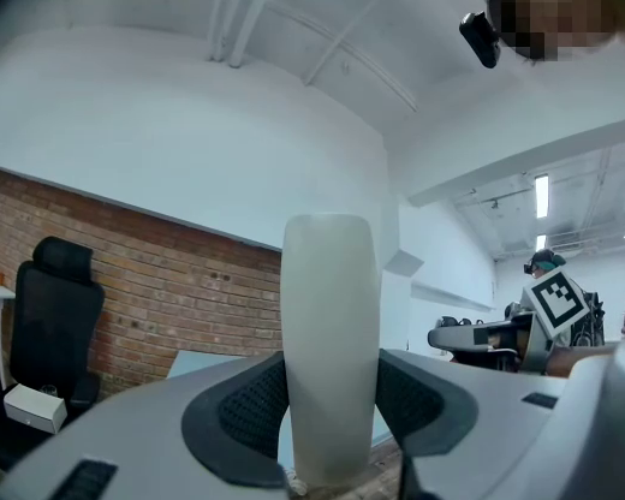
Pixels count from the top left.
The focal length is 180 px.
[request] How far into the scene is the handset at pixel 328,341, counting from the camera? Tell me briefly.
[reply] Somewhere near 7.9 cm.
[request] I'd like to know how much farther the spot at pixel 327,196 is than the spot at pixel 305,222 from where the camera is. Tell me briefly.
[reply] Something like 120.5 cm.
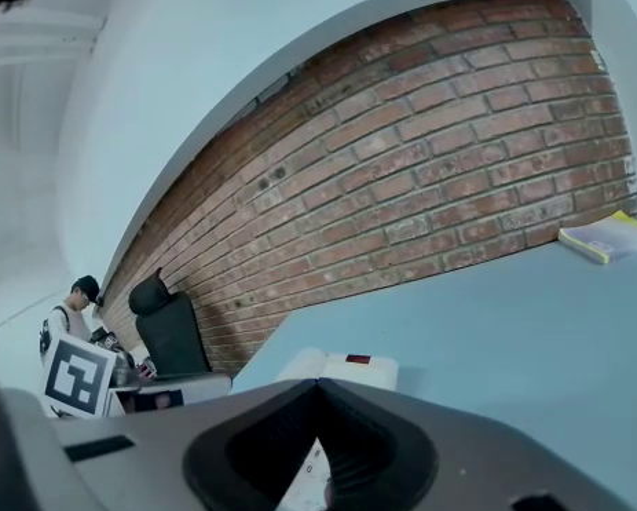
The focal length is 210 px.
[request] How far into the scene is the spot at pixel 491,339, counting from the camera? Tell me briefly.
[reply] Somewhere near 25.9 cm.
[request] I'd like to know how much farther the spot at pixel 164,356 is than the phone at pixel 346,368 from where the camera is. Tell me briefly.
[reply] Something like 60.3 cm.
